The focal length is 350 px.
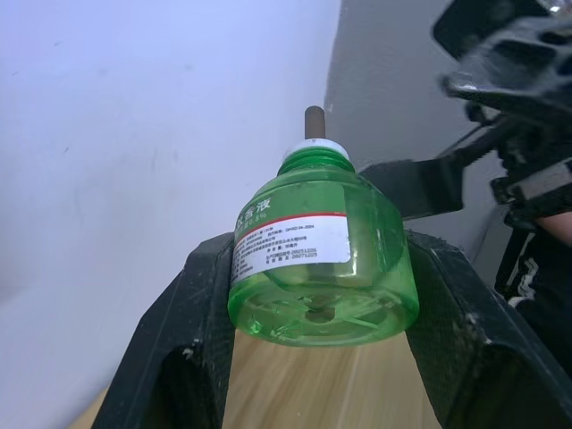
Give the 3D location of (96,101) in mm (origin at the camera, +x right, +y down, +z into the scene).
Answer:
(-118, -71, 216)

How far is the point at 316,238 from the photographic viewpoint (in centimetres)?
6.8

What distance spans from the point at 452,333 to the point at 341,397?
0.951ft

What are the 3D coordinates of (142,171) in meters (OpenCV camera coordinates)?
(-0.112, -0.034, 0.273)

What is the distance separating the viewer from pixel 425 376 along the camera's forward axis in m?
0.073

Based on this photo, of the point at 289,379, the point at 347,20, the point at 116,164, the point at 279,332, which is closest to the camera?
the point at 279,332

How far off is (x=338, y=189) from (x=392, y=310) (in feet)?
0.090

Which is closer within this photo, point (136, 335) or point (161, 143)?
point (136, 335)

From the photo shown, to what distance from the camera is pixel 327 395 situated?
1.031 ft

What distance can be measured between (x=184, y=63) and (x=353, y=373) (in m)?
0.319

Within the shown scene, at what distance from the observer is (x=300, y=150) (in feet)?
0.321

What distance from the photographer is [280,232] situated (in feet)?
0.231

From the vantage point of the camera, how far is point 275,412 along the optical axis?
0.961 ft

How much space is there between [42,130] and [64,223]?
0.197ft

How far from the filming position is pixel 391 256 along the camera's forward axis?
7.0cm

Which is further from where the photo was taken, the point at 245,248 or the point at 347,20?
the point at 347,20

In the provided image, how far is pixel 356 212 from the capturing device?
2.85 inches

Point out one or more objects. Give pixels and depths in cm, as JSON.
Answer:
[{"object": "green bottle", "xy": [320, 256], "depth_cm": 6.5}]
